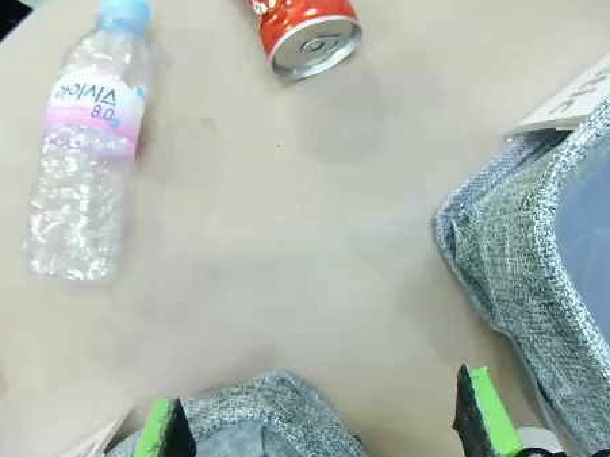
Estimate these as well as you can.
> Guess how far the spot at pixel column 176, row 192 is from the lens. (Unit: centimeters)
27.3 cm
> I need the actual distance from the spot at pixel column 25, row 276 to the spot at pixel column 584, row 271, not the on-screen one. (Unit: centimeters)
33.2 cm
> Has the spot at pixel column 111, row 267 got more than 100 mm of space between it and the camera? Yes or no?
Yes
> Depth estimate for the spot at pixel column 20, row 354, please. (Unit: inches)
10.8 in
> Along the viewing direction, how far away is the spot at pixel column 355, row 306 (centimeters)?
24.8 cm
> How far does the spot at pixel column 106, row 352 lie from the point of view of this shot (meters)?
0.265 m
